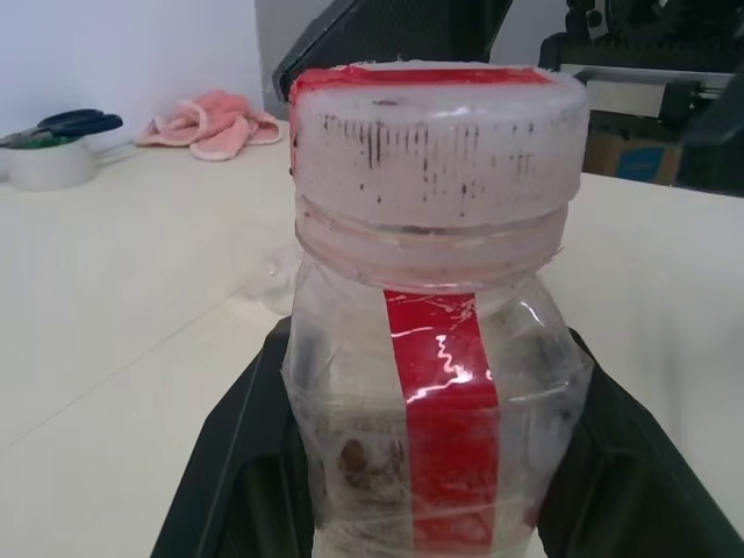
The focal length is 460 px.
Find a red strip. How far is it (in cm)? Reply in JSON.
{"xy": [448, 386], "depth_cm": 5.7}
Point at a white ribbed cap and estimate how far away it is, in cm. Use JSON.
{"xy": [437, 171], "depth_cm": 5.4}
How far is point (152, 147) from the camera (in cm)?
63.7
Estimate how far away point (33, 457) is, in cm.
22.4
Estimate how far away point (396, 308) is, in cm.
6.0
